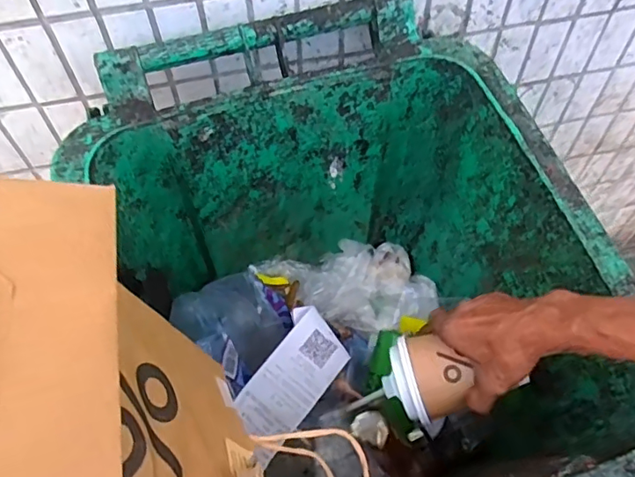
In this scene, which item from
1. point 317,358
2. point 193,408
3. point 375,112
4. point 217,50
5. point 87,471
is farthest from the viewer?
point 317,358

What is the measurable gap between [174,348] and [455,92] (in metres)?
0.386

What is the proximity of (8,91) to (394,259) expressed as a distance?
54.5 cm

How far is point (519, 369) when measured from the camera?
451 millimetres

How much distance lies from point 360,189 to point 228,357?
26.9cm

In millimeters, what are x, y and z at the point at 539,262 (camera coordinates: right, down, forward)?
(215, 23, 531)

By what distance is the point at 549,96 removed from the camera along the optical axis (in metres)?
0.793

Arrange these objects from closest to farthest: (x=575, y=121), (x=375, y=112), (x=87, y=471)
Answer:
(x=87, y=471) → (x=375, y=112) → (x=575, y=121)

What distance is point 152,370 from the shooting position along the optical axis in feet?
1.084

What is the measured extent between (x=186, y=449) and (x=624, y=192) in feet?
3.448

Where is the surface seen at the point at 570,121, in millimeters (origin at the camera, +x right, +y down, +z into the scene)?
(394, -181, 856)

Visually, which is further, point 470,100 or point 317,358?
point 317,358

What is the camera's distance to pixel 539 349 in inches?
16.85

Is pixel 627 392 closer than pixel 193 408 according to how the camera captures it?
No

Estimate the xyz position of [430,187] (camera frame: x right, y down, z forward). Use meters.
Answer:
(0.147, -0.067, 0.718)

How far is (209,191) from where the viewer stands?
61.8 centimetres

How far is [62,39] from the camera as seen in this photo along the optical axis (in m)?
0.555

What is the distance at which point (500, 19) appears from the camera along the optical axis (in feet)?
2.155

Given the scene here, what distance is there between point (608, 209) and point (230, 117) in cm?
91.2

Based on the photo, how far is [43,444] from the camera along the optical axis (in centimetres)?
20.7

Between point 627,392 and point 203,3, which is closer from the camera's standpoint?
point 627,392

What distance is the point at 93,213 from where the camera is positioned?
27.6cm

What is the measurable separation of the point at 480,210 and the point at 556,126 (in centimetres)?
34.2
